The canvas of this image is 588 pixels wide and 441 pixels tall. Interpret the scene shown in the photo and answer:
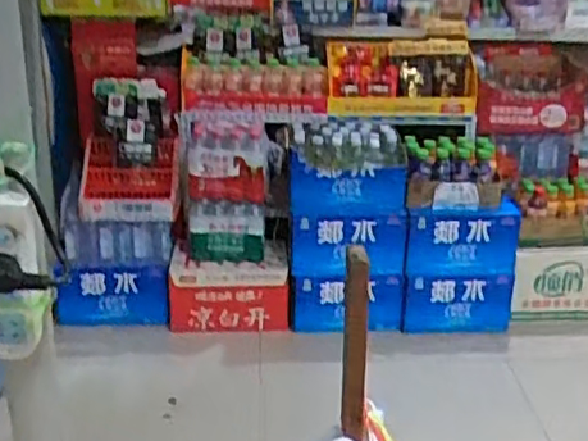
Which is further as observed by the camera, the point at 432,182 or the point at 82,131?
the point at 82,131

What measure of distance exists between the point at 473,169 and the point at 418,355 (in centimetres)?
66.8

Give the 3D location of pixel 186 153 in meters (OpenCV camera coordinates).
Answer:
(-0.381, -0.238, 2.770)

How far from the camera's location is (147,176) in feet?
9.002

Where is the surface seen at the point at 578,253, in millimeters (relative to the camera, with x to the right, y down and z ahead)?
(1008, 116, 2747)

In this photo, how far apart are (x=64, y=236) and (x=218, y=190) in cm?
56.4

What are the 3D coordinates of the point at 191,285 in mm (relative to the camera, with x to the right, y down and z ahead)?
(-352, 222, 2683)

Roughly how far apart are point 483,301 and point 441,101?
2.444ft

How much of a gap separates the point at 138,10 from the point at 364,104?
0.840m

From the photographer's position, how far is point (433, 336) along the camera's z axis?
8.860 feet

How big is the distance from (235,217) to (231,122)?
34.5cm

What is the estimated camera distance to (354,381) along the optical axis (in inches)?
32.70

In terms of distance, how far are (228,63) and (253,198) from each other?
0.523 metres

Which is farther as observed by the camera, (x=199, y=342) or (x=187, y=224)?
(x=187, y=224)

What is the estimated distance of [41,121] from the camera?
2754 mm

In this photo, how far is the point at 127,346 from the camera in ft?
8.758

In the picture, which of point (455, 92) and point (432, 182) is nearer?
point (432, 182)

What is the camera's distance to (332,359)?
8.269 ft

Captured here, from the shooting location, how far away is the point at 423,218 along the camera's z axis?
2593mm

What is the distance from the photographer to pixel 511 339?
2670 millimetres

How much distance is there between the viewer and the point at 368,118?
2.767 metres
